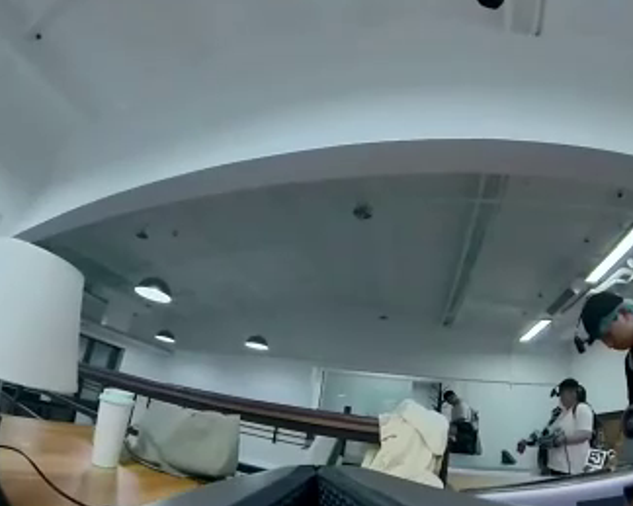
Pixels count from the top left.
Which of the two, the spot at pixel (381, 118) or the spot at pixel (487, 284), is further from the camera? the spot at pixel (487, 284)
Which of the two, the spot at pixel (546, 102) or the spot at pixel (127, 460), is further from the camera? the spot at pixel (546, 102)
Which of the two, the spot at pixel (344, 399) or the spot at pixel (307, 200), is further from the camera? the spot at pixel (344, 399)
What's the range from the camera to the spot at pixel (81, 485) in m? 0.35 meters
